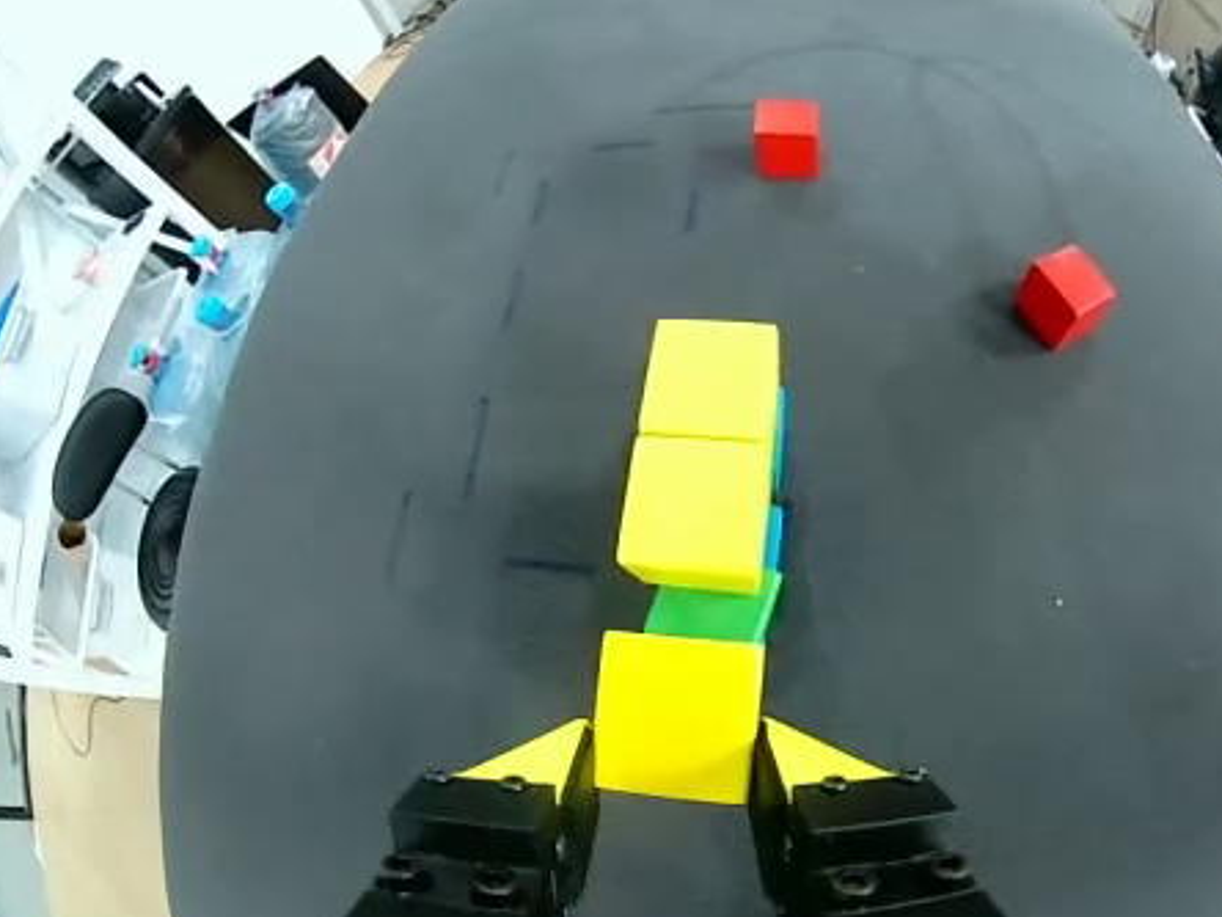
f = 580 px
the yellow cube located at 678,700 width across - 29 mm
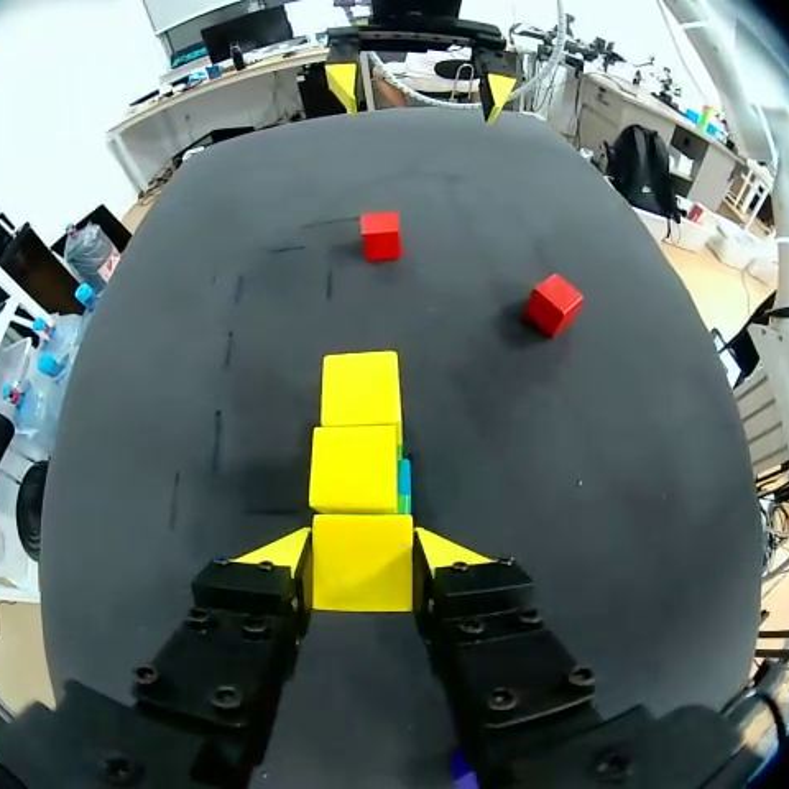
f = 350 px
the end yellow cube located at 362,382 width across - 30 mm
